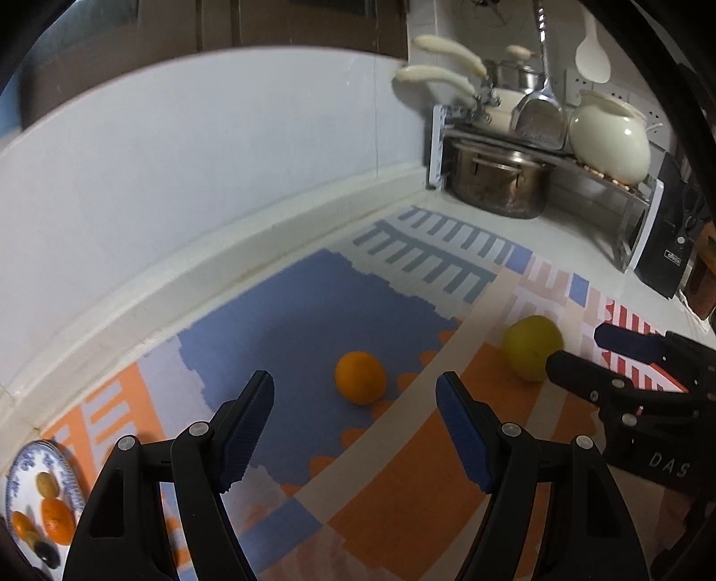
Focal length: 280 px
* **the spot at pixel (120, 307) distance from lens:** 18.9 centimetres.
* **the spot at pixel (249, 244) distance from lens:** 27.1 centimetres.
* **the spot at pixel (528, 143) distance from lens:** 30.2 centimetres.
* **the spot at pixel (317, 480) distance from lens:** 13.5 centimetres.
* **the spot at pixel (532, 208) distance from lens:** 37.6 centimetres.
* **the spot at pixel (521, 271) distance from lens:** 27.7 centimetres.
